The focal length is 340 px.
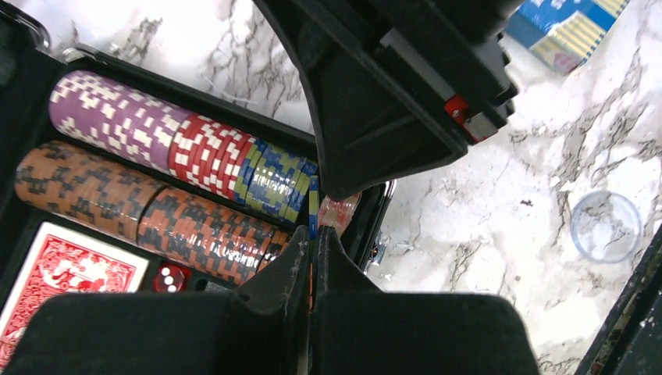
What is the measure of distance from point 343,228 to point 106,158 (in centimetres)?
14.3

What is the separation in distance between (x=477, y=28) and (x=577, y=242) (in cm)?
21.2

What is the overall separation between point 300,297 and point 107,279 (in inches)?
6.88

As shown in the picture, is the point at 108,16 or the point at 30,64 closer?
the point at 30,64

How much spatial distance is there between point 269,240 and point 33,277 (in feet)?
0.46

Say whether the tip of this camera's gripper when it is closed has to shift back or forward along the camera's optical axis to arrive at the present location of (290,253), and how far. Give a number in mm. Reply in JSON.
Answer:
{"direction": "back", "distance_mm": 41}

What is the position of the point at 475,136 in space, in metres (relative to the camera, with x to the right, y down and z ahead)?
(0.044, -0.017, 0.104)

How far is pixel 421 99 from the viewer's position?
10.6cm

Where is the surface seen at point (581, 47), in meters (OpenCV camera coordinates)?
(0.164, -0.095, 0.222)

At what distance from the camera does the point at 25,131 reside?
0.596 feet

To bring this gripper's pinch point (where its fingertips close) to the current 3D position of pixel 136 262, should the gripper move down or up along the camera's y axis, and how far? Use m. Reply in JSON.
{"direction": "down", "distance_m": 0.023}

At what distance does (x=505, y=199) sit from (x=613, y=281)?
9.9 centimetres

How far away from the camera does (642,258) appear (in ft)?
0.79

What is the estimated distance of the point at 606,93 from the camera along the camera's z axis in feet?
0.80

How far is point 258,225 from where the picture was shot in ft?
0.62

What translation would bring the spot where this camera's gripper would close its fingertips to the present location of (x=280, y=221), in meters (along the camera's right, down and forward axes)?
(-0.024, -0.001, 0.048)

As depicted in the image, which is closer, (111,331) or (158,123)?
(111,331)

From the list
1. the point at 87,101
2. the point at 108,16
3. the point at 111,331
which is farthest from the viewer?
the point at 108,16

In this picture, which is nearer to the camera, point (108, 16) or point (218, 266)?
point (218, 266)

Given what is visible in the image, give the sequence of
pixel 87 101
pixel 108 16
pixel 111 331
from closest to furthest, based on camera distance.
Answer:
pixel 111 331 → pixel 87 101 → pixel 108 16

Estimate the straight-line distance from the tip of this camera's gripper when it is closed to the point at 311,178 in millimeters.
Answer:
33

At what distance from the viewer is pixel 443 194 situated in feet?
0.77

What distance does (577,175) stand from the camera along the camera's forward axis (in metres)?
0.24

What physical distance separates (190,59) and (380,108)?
6.50 inches

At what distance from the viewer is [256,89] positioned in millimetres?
231

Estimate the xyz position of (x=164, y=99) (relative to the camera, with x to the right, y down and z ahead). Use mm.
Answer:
(-100, -54, 199)

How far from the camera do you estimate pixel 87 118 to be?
0.18 meters
